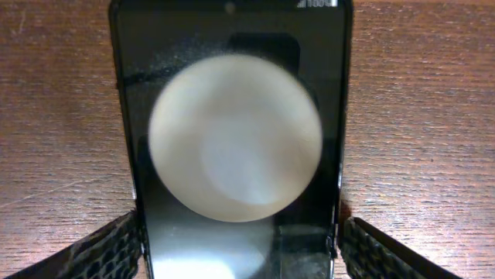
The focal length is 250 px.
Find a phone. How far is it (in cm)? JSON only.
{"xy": [171, 33], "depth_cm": 8.1}
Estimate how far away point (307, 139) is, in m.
0.087
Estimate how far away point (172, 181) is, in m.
0.091
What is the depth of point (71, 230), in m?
0.099
